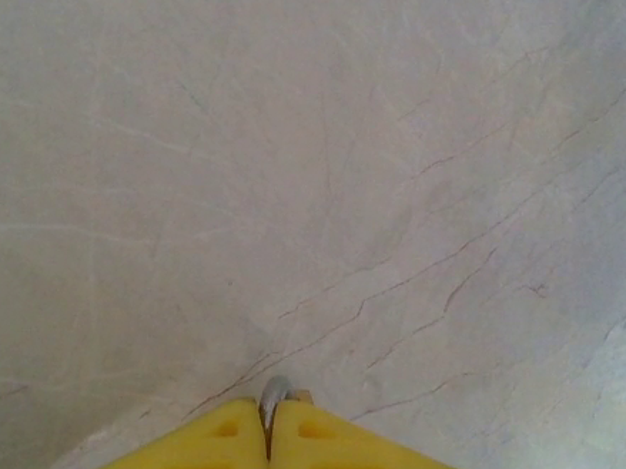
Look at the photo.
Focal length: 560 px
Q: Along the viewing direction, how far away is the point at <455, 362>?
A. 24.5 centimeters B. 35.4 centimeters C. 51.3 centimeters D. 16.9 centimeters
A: D
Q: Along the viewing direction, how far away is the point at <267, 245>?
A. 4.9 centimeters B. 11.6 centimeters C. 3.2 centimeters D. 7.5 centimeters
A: B
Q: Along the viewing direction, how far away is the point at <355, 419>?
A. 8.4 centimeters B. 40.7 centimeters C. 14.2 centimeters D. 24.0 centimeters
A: C
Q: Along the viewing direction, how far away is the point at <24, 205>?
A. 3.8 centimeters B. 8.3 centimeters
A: B
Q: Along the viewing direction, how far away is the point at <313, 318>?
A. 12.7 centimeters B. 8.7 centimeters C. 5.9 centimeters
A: A
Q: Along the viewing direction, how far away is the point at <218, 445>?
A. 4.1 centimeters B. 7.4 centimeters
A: B
